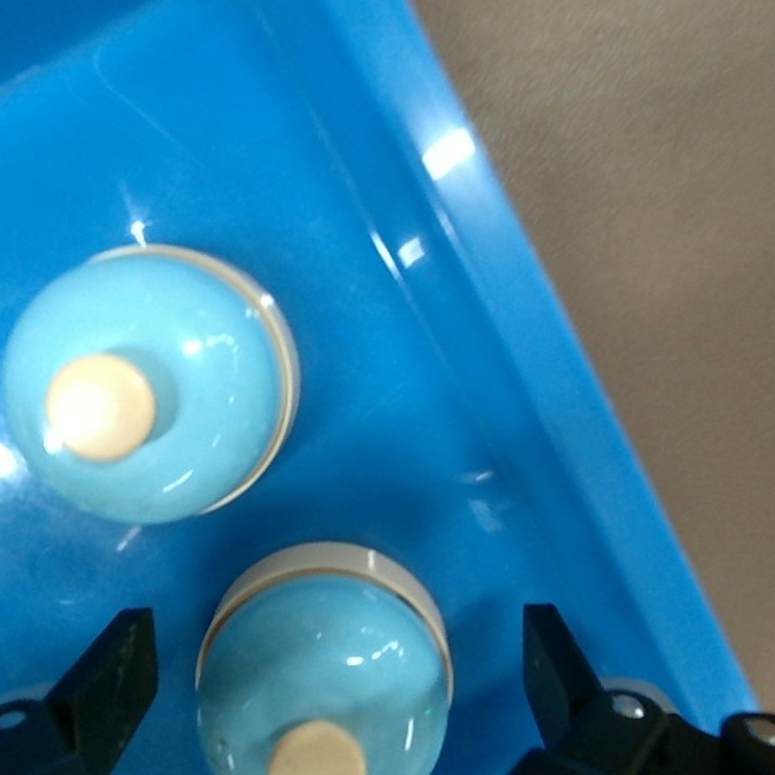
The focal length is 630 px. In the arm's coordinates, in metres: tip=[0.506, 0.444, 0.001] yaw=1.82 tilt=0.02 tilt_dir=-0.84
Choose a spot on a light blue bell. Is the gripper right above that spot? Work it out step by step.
Light blue bell: pixel (322, 678)
Where the gripper would land: (339, 617)
Error right in the image ≈ -0.001 m
Error up in the image ≈ 0.005 m (as if seen from straight overhead; perspective puts the point's pixel below the landing spot)
Image right, in the arm's axes = (cos(yaw), sin(yaw)) = (cos(1.82), sin(1.82)) = (-0.247, 0.969)
Image up, in the arm's axes = (-sin(yaw), cos(yaw)) = (-0.969, -0.247)
Move = error right × image right + error up × image up = -0.001 × (-0.247, 0.969) + 0.005 × (-0.969, -0.247) = (-0.005, -0.002) m
Goal = tip + move = (0.506, 0.444) + (-0.005, -0.002) = (0.501, 0.442) m
Distance to move = √((-0.005)² + (-0.002)²) = 0.005 m
Lined up (within 0.02 m)? 0.005 < 0.02, so yes
